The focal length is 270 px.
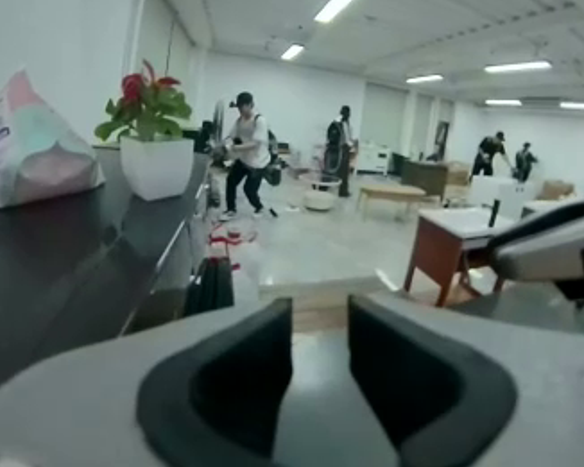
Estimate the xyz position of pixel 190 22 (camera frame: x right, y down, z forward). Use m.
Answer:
(-1.636, -3.122, 3.160)

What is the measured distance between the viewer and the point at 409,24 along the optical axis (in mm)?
2773

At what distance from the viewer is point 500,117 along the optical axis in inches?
159.36

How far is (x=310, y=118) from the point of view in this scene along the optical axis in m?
4.670

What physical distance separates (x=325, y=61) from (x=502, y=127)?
3.771 m

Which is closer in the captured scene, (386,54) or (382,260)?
(382,260)

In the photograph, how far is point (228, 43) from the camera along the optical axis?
4.089 meters

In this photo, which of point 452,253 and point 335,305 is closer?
point 452,253

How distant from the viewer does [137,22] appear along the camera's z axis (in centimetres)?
139.5

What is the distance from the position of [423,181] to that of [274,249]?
3.350 metres

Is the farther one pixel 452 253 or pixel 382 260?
pixel 382 260

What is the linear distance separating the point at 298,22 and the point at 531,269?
4.571 meters

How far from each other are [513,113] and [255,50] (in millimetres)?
5252

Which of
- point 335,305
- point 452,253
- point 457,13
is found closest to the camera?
point 452,253

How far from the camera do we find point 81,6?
803 millimetres

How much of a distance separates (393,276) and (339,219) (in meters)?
1.348

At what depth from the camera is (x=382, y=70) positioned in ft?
13.645

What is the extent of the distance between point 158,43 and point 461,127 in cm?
527.9

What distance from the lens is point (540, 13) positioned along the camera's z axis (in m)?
1.560

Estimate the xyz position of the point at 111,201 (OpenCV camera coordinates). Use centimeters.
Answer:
(-20.2, -2.7, 27.4)

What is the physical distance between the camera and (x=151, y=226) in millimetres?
239

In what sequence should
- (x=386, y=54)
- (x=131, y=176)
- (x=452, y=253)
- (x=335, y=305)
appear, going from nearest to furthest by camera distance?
(x=131, y=176) < (x=452, y=253) < (x=335, y=305) < (x=386, y=54)

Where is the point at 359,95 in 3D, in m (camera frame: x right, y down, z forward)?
(1.276, -2.576, 4.513)
